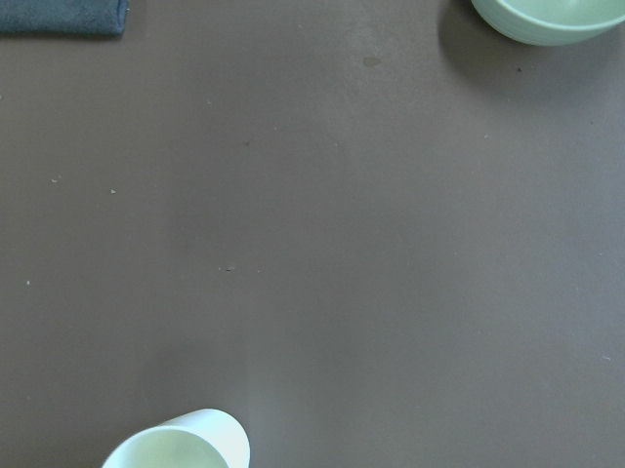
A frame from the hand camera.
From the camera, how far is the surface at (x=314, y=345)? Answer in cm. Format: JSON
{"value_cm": 31.4}
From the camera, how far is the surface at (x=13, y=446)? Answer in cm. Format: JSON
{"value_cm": 31.1}
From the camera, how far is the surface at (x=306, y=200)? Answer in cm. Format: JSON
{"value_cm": 32.9}
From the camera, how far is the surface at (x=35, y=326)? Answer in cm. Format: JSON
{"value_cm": 32.2}
